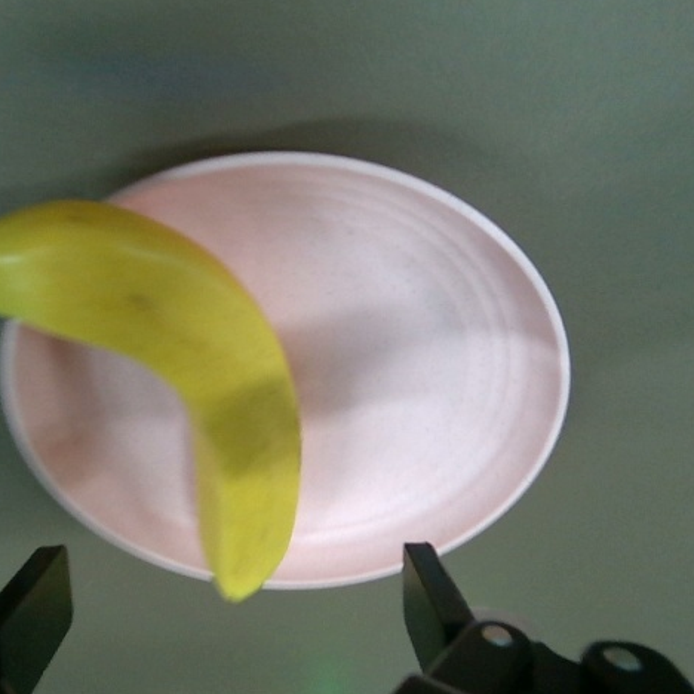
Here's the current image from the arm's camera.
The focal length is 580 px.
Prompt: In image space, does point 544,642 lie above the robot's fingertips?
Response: no

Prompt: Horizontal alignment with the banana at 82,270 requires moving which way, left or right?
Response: left

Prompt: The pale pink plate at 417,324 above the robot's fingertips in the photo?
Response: yes

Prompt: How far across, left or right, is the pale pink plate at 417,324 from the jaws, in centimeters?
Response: right by 6.2 centimeters

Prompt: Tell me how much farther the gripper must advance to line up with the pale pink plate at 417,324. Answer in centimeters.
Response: 4.8 centimeters

